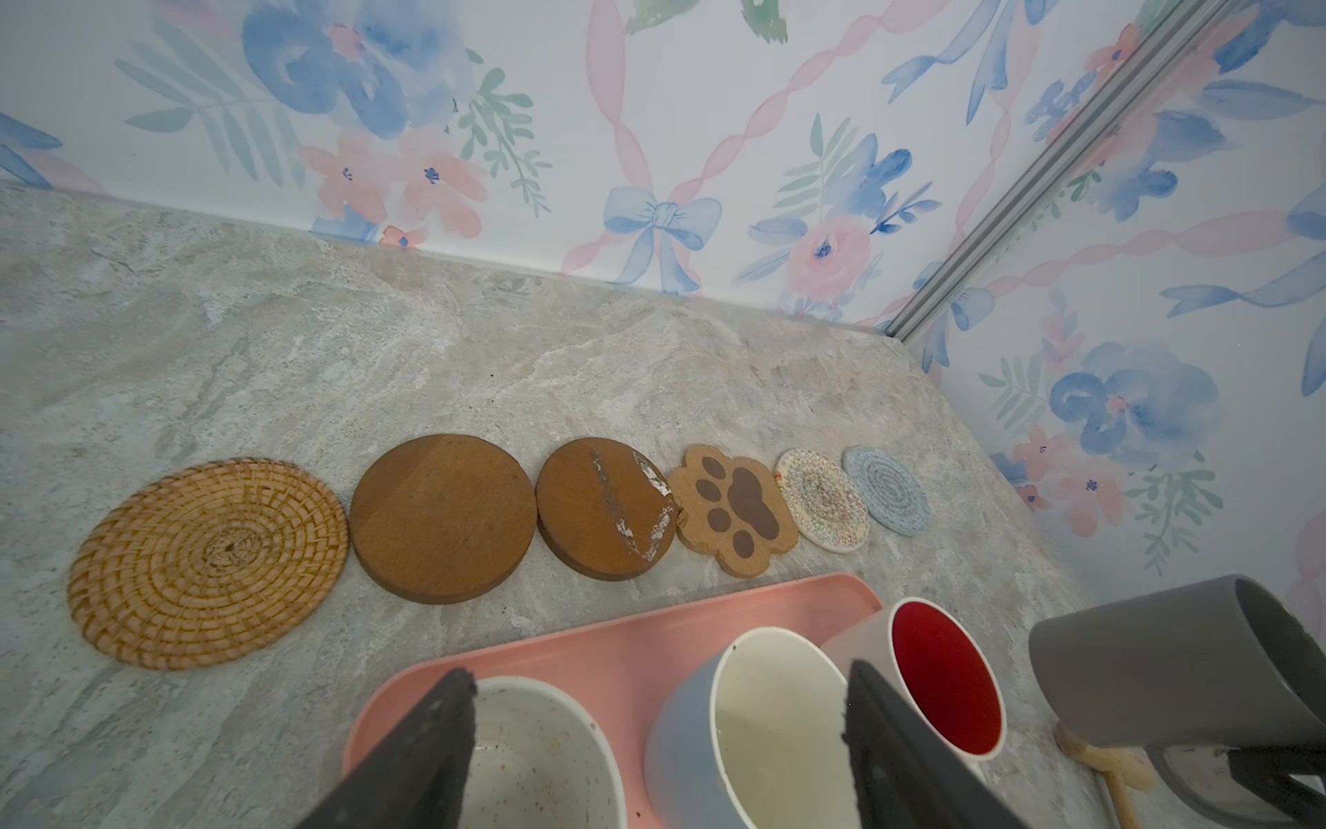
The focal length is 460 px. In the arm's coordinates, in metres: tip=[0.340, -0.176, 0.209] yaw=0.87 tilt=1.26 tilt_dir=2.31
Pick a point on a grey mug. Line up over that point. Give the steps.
Grey mug: pixel (1162, 660)
Spot straight below the gripper: (509, 804)
Offset right in the image ≈ 0.343 m
Offset up in the image ≈ 0.065 m
Image right, in the arm's axes = (cos(yaw), sin(yaw)) = (cos(0.87), sin(0.87)) = (0.645, 0.764)
Image up, in the arm's axes = (-sin(yaw), cos(yaw)) = (-0.764, 0.645)
Move = offset right * image right + offset up * image up = 0.343 * (0.645, 0.764) + 0.065 * (-0.764, 0.645) = (0.172, 0.304) m
Target = tip + move = (0.340, -0.176) + (0.172, 0.304) = (0.512, 0.128) m
Distance to move = sqrt(0.172^2 + 0.304^2) = 0.349 m
Already lined up (within 0.02 m)? 0.349 >= 0.02, so no
